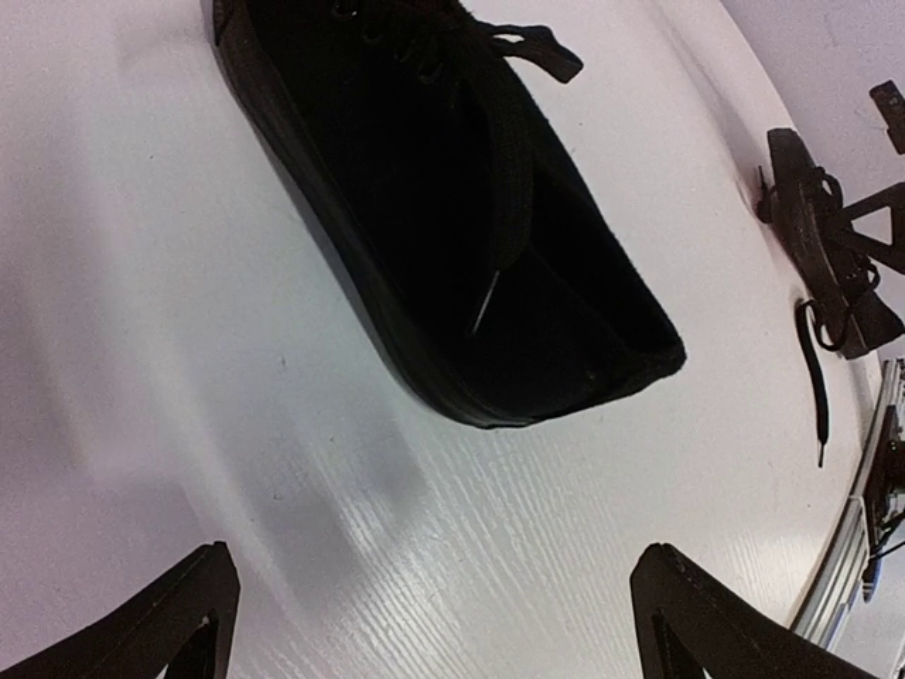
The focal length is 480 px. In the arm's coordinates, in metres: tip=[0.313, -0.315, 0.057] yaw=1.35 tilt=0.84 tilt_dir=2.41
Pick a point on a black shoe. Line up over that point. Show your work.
Black shoe: at (511, 307)
Going straight down, the gripper lands at: (359, 538)
Gap right in the image: about 0.021 m
Gap up in the image: about 0.062 m
Image right, in the arm's axes = (cos(yaw), sin(yaw)) = (cos(1.35), sin(1.35)) = (0.219, 0.976)
Image up, in the arm's axes = (-sin(yaw), cos(yaw)) = (-0.976, 0.219)
Move = gap right * image right + gap up * image up = 0.021 * (0.219, 0.976) + 0.062 * (-0.976, 0.219) = (-0.056, 0.034) m
New position = tip + move = (0.313, -0.315) + (-0.056, 0.034) = (0.257, -0.281) m
Length of the move = sqrt((-0.056)^2 + 0.034^2) = 0.066 m
Lined up before moving (within 0.02 m)? 0.066 >= 0.02, so no
